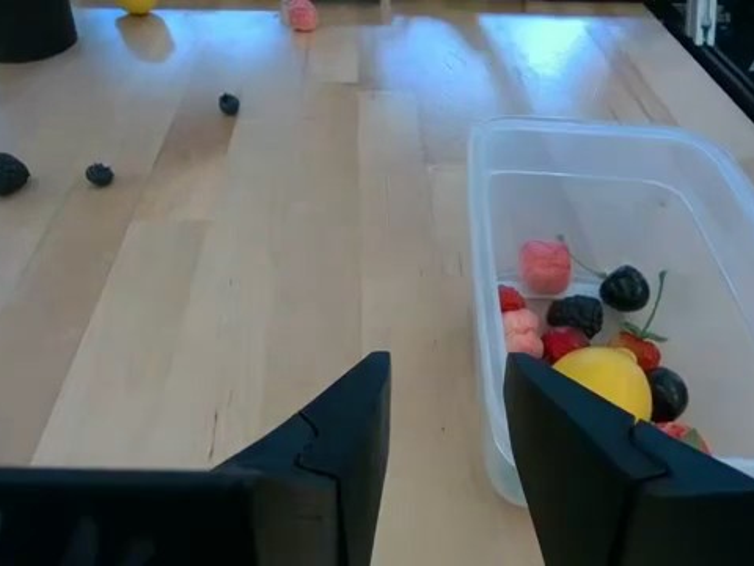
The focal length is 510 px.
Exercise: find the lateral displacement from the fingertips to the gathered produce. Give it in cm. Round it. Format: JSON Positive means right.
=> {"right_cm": 9}
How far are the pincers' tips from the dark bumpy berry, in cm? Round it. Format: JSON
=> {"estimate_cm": 35}
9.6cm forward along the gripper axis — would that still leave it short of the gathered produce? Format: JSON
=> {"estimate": true}
